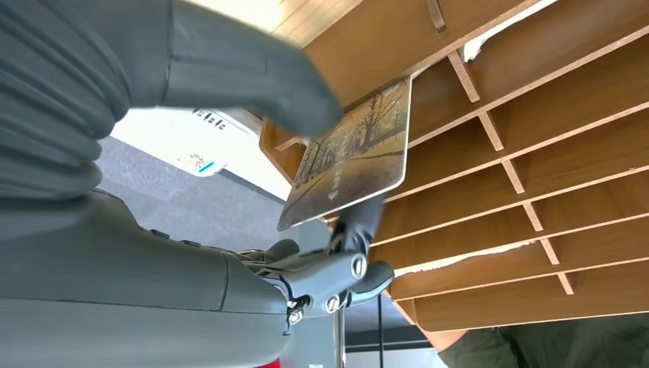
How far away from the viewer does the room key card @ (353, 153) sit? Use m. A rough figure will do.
about 0.12 metres

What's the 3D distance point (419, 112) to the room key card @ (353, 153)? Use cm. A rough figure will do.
about 6 centimetres

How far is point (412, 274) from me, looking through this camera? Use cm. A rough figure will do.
about 25 centimetres

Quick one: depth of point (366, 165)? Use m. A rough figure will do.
about 0.11 metres

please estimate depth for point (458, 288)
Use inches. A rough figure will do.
about 9 inches

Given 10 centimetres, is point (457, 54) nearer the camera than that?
no

